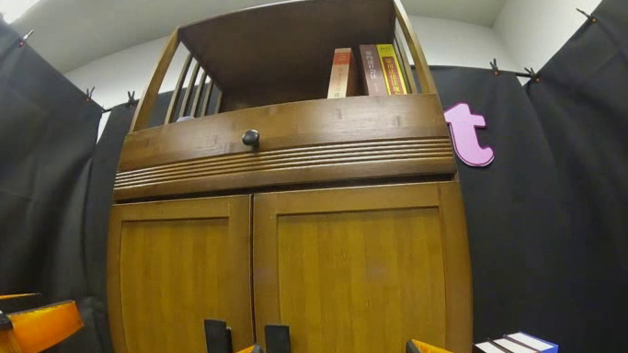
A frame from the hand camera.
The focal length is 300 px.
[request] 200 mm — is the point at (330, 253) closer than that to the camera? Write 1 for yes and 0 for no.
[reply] 0
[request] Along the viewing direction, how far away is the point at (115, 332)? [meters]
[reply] 0.366
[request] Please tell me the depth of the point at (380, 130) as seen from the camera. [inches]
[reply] 16.4
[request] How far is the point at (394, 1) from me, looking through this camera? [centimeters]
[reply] 62.6
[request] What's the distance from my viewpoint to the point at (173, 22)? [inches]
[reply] 67.2
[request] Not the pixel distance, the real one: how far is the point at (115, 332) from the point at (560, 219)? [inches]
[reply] 48.4
